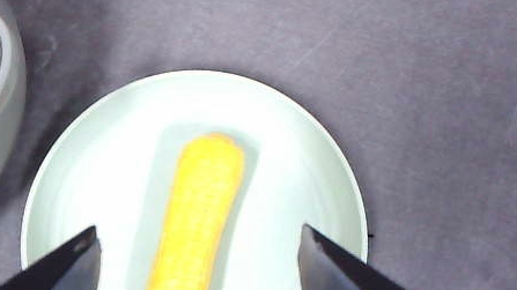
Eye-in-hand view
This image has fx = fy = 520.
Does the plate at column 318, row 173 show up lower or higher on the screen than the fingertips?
higher
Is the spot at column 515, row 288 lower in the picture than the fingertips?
yes
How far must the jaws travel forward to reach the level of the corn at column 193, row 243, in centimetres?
13.1
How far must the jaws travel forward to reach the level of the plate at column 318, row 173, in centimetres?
17.8
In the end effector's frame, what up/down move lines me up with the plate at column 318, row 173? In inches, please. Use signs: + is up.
-2.6
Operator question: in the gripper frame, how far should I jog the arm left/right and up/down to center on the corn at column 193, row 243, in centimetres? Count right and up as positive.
(-0.4, -8.5)
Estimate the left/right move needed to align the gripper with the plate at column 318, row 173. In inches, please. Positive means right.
+2.9
